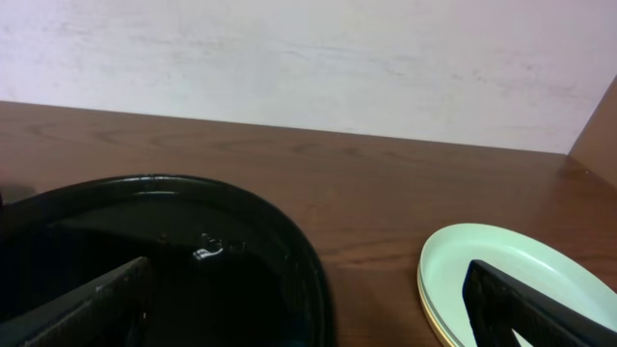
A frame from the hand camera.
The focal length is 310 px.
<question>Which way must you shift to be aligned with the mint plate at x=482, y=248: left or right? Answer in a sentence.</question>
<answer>For alignment with the mint plate at x=482, y=248, the direction of travel is right.</answer>
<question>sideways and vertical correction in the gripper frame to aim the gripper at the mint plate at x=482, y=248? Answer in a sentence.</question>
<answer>Aligning the claw with the mint plate at x=482, y=248 in the gripper frame takes 0.193 metres to the right and 0.147 metres down.</answer>
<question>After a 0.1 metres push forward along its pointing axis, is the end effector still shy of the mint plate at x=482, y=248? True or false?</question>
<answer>True.</answer>
